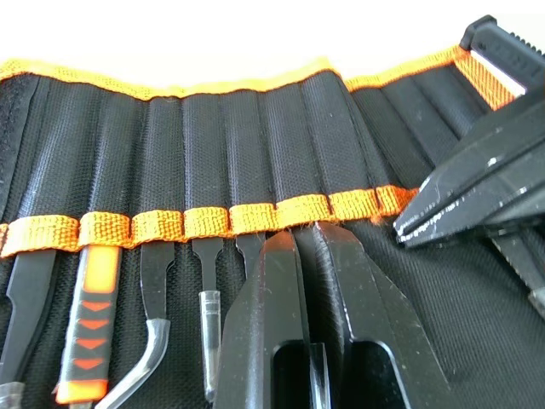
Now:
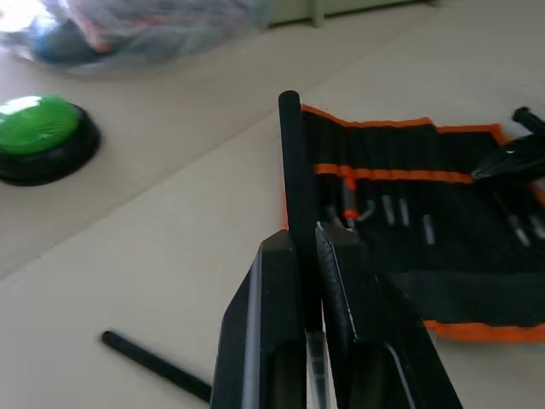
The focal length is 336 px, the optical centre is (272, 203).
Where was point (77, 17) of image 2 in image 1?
out of view
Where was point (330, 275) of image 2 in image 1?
on the gripper
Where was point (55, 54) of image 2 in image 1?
out of view
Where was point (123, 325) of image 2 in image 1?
out of view
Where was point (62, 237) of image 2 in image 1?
out of view
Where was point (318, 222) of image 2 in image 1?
on the gripper
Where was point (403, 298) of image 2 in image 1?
on the gripper
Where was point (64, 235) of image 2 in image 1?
out of view
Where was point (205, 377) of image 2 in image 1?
out of view
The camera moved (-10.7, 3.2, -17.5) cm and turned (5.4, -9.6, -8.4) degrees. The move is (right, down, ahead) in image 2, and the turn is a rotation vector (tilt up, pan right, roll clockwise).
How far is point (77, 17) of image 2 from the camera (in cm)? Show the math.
Same point in image 1: out of view, so can't triangulate
Depth ≈ 34.1 cm
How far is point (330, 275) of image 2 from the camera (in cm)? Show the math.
Same point in image 1: it moves with the camera, so can't triangulate
Depth ≈ 7.4 cm
